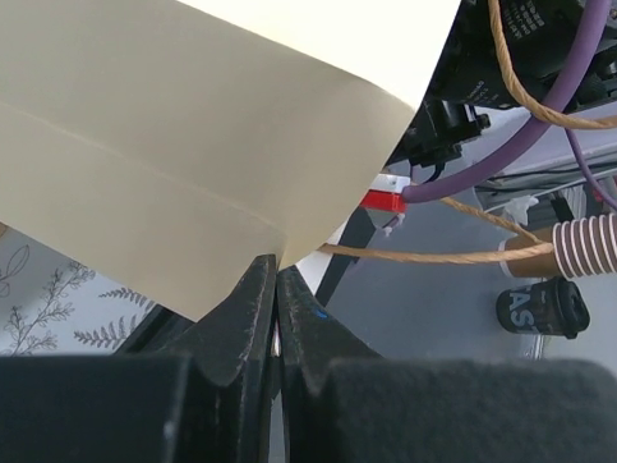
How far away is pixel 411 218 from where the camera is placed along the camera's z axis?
2.159 ft

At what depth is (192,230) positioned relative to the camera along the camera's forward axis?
0.155m

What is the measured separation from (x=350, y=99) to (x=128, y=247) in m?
0.097

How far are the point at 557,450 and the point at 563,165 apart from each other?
828 mm

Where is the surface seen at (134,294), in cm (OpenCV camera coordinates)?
(-12.0, 4.4, 34.2)

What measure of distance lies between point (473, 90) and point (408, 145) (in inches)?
9.20

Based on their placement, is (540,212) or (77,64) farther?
(540,212)

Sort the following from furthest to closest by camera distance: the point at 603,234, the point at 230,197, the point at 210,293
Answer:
the point at 603,234
the point at 210,293
the point at 230,197

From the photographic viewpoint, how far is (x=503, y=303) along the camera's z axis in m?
0.784

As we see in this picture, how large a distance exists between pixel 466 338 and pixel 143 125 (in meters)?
0.649

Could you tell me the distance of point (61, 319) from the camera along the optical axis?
0.302 meters

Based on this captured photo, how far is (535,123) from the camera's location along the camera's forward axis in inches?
7.20

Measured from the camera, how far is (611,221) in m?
0.741

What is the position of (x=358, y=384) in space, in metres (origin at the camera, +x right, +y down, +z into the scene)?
(0.003, 0.010, 0.033)

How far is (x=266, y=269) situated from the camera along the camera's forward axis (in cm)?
12.9

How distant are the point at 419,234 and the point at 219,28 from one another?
575 mm

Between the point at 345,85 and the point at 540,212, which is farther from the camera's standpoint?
the point at 540,212

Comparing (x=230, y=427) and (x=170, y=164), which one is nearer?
(x=230, y=427)

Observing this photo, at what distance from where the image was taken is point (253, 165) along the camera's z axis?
13.4 centimetres

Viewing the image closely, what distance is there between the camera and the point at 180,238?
15.9cm

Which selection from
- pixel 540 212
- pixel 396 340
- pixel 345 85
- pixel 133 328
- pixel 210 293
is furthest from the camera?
pixel 540 212

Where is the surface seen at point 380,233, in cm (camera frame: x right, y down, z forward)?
(8.3, 0.2, 58.9)

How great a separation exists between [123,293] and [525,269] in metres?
0.655
